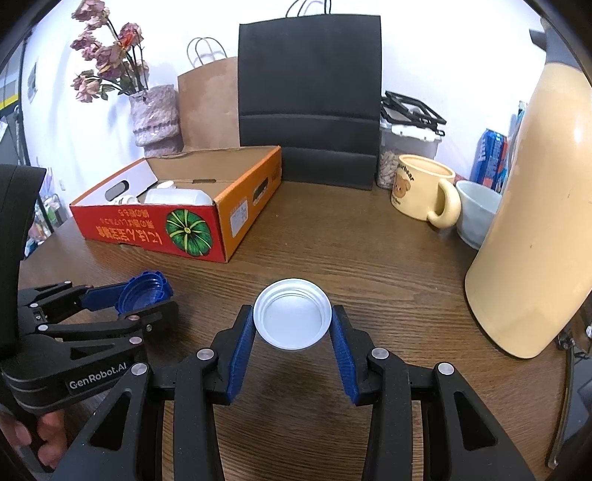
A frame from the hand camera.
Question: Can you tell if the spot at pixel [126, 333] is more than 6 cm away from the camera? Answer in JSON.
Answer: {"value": true}

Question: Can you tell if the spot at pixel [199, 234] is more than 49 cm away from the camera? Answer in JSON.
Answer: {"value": false}

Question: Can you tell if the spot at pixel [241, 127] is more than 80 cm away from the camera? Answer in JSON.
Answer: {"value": false}

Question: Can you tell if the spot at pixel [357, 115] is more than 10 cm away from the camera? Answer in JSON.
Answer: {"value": true}

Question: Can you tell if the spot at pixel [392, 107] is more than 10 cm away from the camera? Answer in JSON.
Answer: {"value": true}

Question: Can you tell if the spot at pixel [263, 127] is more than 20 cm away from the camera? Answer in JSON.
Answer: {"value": true}

